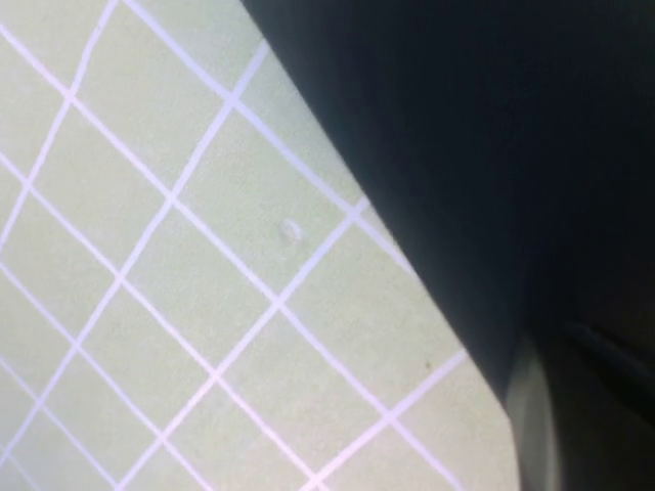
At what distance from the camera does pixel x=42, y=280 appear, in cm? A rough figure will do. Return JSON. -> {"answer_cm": 23}
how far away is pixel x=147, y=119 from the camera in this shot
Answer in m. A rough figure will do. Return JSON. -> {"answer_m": 0.19}
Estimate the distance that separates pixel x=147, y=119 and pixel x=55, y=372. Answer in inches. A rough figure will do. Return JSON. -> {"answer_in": 4}
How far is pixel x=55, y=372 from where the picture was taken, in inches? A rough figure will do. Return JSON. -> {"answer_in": 10}
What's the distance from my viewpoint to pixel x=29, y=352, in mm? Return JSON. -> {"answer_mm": 246}
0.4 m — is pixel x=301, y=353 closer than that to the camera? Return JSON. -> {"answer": true}
